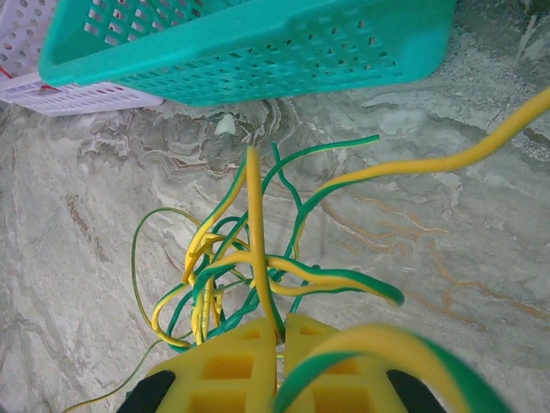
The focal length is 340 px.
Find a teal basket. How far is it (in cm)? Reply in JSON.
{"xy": [192, 52], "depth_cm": 13.0}
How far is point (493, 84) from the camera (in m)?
0.17
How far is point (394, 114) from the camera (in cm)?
19.0
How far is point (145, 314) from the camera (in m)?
0.26
